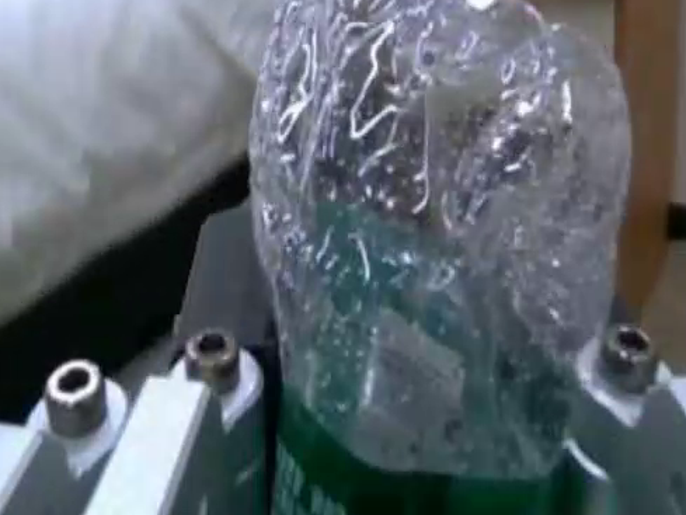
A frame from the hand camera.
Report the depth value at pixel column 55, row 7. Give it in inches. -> About 29.0in.
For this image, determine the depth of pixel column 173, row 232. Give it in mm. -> About 881mm.
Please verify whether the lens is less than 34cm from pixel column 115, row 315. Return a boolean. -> False
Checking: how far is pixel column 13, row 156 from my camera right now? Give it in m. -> About 0.676m.
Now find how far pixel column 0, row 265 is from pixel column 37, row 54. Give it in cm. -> About 17.3cm.
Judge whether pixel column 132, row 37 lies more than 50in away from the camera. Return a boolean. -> False
